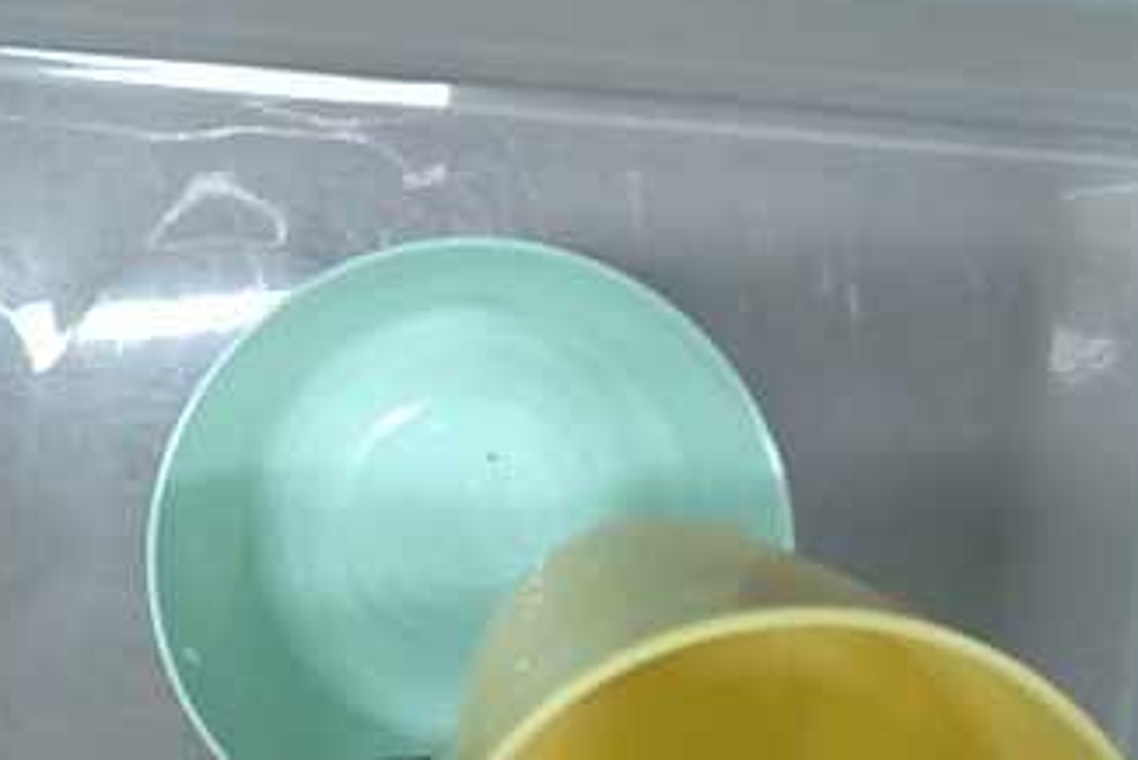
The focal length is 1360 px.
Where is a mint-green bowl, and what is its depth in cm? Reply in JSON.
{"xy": [449, 404], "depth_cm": 29.6}
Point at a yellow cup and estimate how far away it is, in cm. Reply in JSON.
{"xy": [768, 754], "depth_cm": 20.9}
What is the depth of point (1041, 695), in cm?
14.2
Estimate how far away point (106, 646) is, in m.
0.299
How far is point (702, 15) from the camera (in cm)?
22.4
